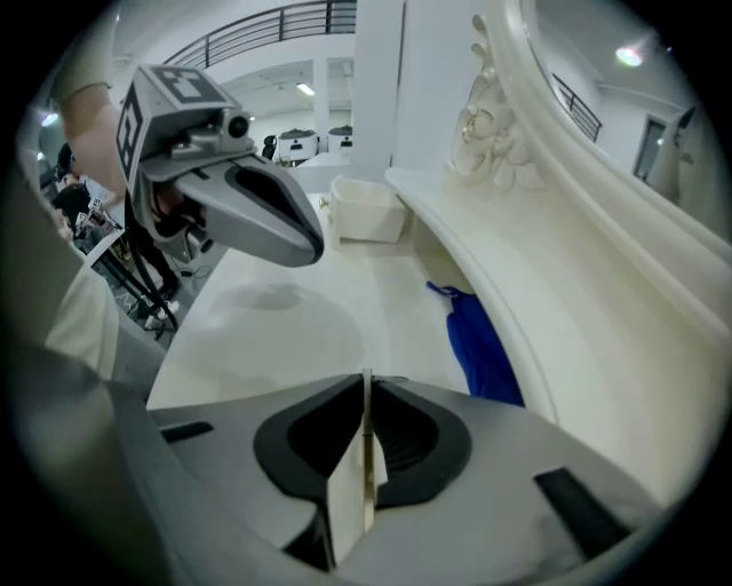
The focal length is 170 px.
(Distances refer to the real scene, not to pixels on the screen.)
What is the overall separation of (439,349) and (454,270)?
0.428ft

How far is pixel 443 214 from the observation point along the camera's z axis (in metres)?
0.148

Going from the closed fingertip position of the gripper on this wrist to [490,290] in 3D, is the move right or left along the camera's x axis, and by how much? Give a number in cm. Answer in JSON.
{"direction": "right", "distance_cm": 7.8}

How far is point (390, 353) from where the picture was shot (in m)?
0.151

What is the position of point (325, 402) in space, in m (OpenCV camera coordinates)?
(-0.018, 0.049, 0.067)

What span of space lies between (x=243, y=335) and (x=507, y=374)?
0.246 metres

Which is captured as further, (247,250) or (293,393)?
(247,250)

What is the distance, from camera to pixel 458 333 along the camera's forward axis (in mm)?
160

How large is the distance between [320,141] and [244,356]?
322.2 centimetres

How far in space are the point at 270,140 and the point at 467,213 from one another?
3.101 m

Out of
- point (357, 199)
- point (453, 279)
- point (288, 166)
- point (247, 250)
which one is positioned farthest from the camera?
point (288, 166)

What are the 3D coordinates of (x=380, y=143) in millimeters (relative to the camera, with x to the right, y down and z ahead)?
(87, -883, 865)

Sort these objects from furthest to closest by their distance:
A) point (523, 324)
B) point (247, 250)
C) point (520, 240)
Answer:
point (520, 240) → point (247, 250) → point (523, 324)

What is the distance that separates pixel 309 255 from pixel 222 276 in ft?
0.626

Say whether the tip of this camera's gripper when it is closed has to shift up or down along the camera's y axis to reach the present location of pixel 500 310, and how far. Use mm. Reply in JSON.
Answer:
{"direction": "up", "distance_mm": 42}

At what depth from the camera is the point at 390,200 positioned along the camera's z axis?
0.316 meters

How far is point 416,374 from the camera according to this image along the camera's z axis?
0.137m

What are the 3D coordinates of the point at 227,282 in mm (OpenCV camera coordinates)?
(-188, -10, 197)

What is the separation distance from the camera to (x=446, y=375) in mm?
136

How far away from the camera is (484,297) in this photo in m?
0.090

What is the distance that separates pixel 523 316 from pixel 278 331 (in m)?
0.192

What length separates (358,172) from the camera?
100.1cm

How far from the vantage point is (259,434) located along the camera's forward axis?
0.039 metres

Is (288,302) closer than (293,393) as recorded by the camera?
No

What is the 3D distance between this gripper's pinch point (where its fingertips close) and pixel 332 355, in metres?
0.047

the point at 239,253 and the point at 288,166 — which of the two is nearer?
the point at 239,253

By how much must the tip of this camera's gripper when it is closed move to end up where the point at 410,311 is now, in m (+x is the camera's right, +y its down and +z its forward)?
(0.055, -0.028, 0.078)
